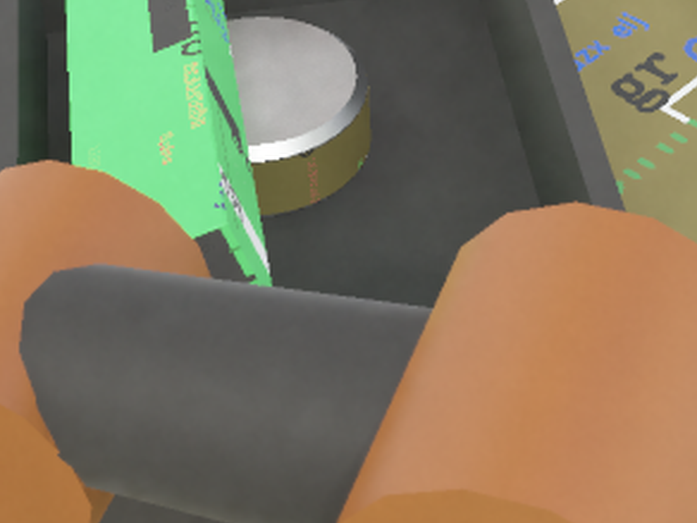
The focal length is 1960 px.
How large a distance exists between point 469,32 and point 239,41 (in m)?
0.107

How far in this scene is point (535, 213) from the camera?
327mm

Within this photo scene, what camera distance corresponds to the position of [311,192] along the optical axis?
0.722 meters

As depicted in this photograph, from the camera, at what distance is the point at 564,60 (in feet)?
2.205

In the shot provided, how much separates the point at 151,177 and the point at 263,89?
127 mm

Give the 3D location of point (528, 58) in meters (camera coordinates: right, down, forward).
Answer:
(0.065, -0.074, 0.709)

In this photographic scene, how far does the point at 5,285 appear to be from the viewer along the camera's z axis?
398mm

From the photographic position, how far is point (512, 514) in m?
0.282

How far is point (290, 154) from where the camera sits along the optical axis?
27.81 inches

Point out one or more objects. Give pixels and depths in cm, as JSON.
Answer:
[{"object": "box", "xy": [163, 89], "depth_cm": 64.7}]

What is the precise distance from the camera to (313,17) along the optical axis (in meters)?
0.817

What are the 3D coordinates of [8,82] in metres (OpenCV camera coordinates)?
(-0.117, -0.062, 0.679)

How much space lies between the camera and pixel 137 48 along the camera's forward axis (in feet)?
2.210
